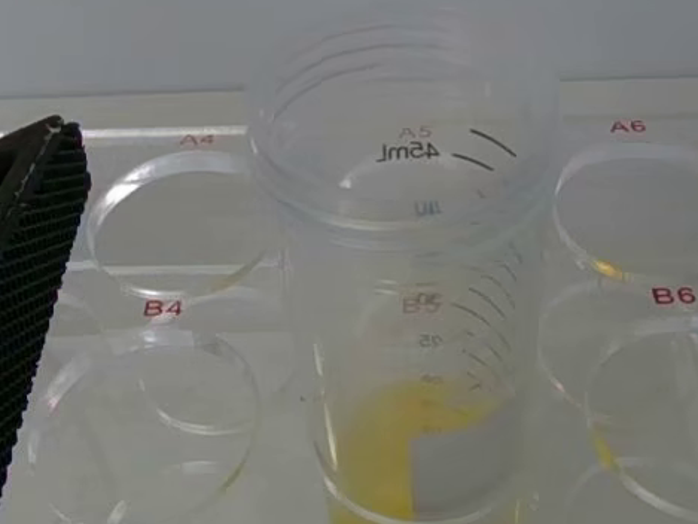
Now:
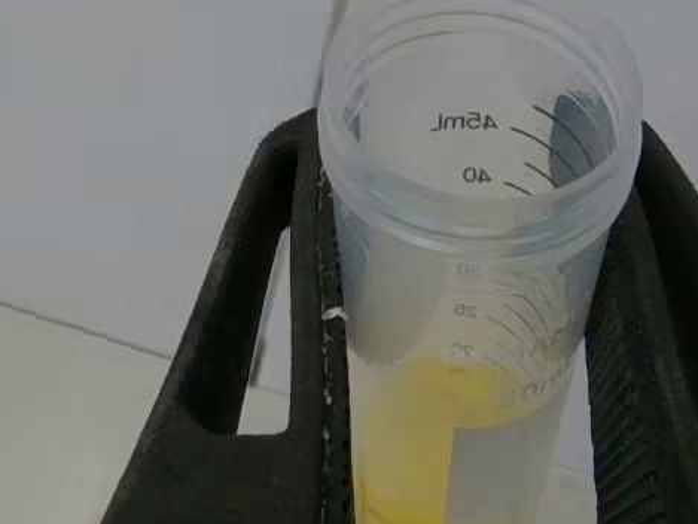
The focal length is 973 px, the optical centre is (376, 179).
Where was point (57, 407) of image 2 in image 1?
out of view
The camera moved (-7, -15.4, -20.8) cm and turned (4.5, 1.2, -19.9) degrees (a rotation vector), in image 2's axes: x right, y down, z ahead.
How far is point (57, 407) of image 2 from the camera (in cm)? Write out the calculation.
In image 1: out of view, so can't triangulate
Depth ≈ 46.4 cm
